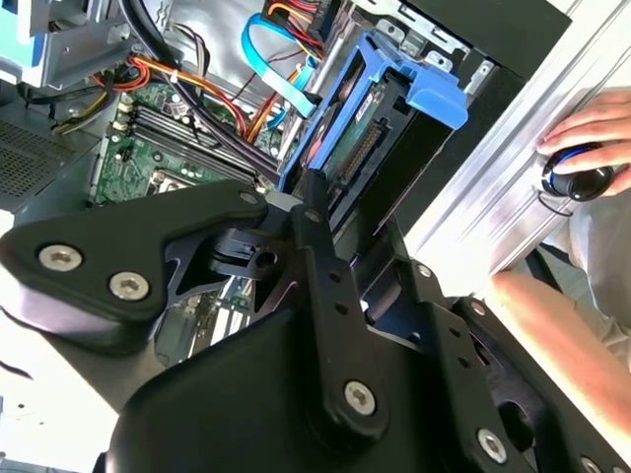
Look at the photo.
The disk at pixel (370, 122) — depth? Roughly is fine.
roughly 133 mm
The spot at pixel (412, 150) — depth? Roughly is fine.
roughly 132 mm
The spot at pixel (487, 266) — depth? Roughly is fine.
roughly 522 mm
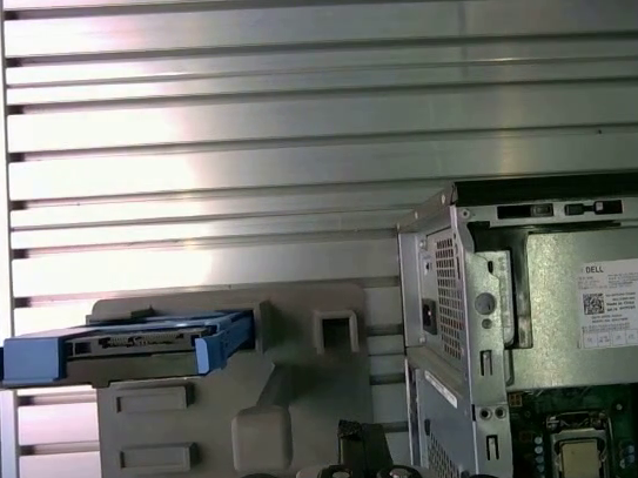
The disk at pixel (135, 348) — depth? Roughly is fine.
roughly 225 mm
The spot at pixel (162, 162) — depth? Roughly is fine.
roughly 391 mm
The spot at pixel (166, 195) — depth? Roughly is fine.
roughly 389 mm
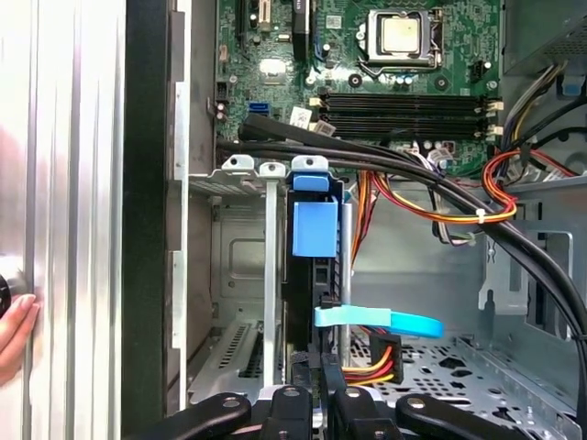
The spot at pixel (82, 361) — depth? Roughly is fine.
roughly 329 mm
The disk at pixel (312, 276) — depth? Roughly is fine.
roughly 179 mm
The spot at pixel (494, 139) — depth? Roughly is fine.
roughly 312 mm
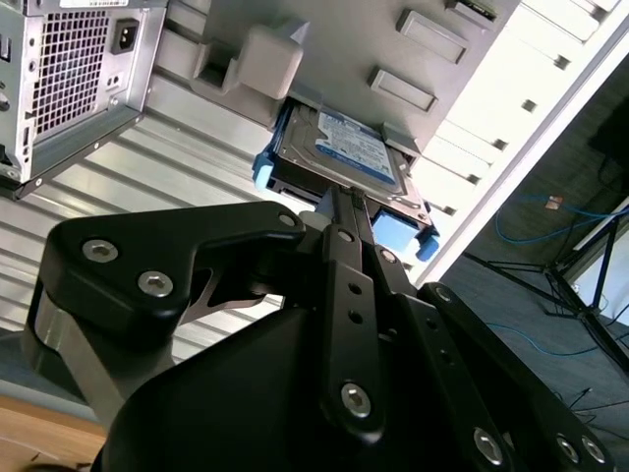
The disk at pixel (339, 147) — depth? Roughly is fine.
roughly 263 mm
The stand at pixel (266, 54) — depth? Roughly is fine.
roughly 196 mm
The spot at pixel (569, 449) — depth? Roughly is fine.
roughly 77 mm
